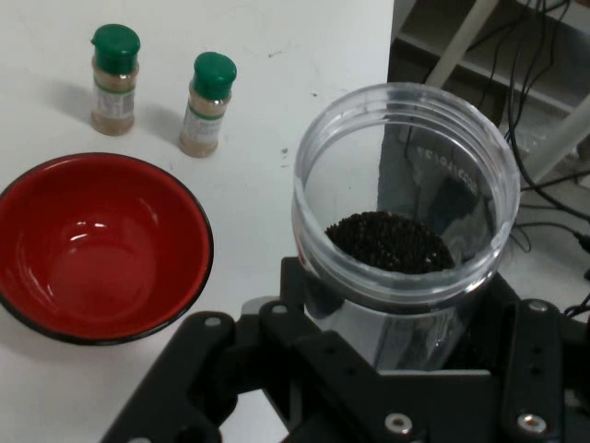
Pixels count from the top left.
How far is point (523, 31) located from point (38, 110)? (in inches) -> 45.4 in
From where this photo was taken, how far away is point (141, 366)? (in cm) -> 41.7 cm
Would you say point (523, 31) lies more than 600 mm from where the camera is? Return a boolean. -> True
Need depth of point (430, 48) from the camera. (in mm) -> 1328 mm
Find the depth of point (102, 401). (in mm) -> 396 mm
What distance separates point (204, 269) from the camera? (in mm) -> 406 mm
